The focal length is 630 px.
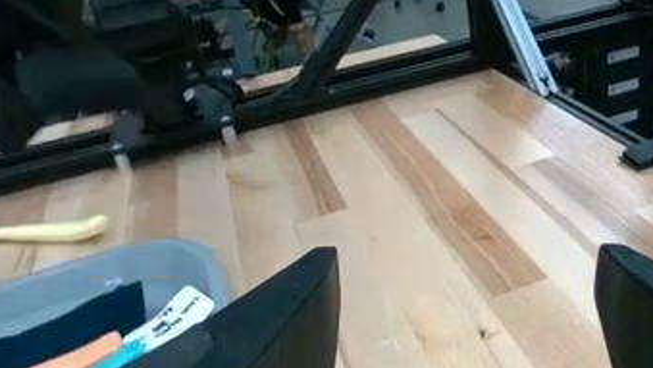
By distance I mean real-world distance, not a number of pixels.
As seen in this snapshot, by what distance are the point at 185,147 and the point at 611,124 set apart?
0.43m

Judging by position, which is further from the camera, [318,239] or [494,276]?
[318,239]

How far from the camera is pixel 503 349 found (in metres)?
0.33

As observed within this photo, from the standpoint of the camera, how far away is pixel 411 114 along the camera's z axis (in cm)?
64.4

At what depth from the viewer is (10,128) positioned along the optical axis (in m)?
0.44

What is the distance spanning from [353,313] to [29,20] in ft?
0.83

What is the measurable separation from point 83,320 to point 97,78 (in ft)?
0.50

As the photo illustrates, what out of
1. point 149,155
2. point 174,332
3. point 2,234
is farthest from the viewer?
point 149,155

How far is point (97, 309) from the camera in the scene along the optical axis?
1.383 feet

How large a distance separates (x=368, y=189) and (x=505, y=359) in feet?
0.73

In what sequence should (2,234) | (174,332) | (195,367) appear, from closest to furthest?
(195,367), (174,332), (2,234)

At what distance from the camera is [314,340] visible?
8.9cm

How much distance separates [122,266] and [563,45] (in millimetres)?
546

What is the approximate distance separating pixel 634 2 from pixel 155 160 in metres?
0.61

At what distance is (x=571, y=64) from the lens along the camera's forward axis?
2.392ft

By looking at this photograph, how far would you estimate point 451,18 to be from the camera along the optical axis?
344.3 cm

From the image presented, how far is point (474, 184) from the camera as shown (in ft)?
1.62

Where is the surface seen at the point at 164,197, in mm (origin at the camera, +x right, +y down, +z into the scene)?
(-143, 12, 589)

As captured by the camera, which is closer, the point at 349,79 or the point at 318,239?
the point at 318,239

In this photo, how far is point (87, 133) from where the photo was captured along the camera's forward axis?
71.5cm

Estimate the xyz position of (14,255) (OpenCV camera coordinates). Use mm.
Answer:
(-252, 58, 551)

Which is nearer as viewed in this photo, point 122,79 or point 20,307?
point 122,79

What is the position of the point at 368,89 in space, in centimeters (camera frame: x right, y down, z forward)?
(4.9, -10.5, 69.6)
